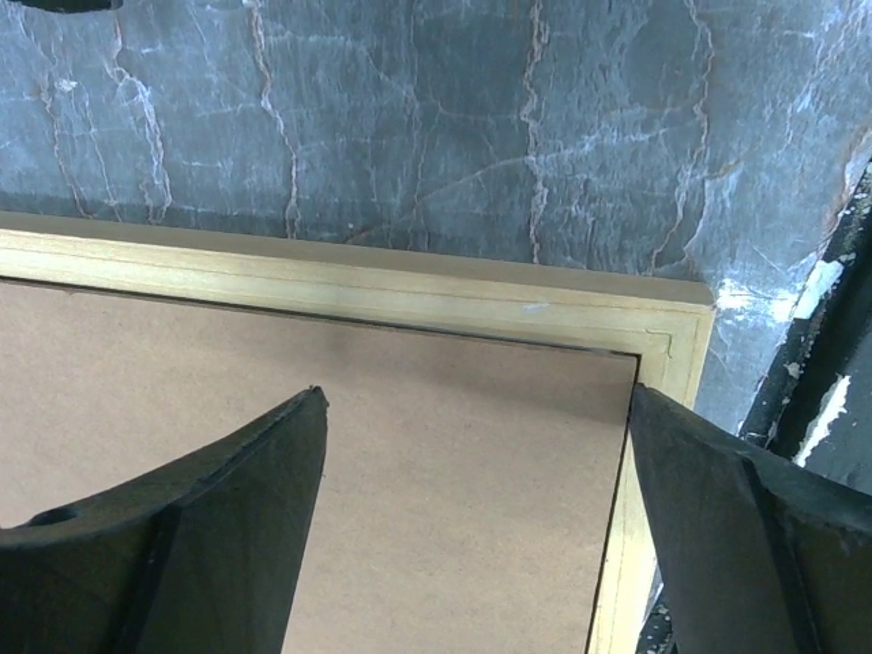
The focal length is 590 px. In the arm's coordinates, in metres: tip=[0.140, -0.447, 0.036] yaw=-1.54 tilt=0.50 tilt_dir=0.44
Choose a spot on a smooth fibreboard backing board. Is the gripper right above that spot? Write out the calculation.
Smooth fibreboard backing board: at (70, 387)
Where the gripper would land: (486, 383)
Offset right in the picture ≈ -0.138 m
Offset up in the picture ≈ -0.016 m
Picture right, in the arm's axes = (cos(yaw), sin(yaw)) = (cos(-1.54), sin(-1.54)) = (0.031, -1.000)
Picture up, in the arm's axes = (-sin(yaw), cos(yaw)) = (1.000, 0.031)
Move = offset right × picture right + offset up × picture up = -0.138 × (0.031, -1.000) + (-0.016) × (1.000, 0.031) = (-0.020, 0.138) m
Goal = tip + move = (0.140, -0.447) + (-0.020, 0.138) = (0.120, -0.309) m
Distance to move = √((-0.020)² + 0.138²) = 0.139 m
Lined up (within 0.02 m)? 0.139 ≥ 0.02, so no
